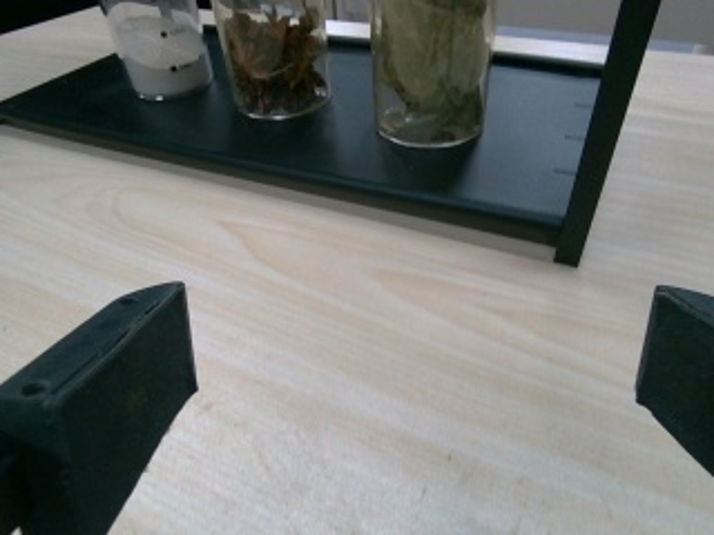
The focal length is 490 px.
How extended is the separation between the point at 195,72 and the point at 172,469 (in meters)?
0.28

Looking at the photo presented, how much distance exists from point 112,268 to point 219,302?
2.31 inches

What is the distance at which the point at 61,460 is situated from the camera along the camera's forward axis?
0.06 meters

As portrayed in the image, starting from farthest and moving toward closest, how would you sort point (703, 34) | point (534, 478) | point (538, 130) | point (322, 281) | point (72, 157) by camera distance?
point (703, 34)
point (72, 157)
point (538, 130)
point (322, 281)
point (534, 478)

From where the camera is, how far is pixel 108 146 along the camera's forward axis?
305 mm

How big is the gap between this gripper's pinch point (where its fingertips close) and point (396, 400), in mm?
60

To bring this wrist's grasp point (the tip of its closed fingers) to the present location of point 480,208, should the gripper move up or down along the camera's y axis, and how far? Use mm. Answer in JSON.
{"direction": "up", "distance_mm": 33}

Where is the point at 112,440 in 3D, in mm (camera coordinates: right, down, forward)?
(-34, 24, 69)

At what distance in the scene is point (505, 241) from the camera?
218 mm

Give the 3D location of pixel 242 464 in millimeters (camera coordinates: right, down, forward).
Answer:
(-35, 60, 147)

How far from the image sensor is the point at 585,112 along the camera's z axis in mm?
287

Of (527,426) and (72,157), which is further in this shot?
(72,157)

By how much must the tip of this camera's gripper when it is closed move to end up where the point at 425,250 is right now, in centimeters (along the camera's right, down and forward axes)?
(1.9, -1.4, 10.4)

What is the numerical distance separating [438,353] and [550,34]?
158.5cm

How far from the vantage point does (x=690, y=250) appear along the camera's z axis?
0.21 meters

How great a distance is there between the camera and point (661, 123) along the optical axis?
29.5 cm

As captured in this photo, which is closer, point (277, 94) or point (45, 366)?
point (45, 366)

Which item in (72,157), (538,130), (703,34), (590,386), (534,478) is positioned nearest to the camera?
(534,478)

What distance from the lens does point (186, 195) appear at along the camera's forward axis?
26.1 centimetres

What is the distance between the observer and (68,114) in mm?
329

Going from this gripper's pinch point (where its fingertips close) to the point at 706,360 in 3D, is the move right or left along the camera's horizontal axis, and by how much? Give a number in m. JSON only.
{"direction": "right", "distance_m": 0.044}

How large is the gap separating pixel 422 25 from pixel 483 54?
36 mm

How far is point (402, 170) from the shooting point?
0.834ft

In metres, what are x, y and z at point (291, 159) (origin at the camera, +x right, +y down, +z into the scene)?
(-0.036, -0.060, 0.270)

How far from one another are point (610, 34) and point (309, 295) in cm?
153.5

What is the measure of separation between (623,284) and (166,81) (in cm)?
30.5

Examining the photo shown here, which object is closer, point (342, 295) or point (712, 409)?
point (712, 409)
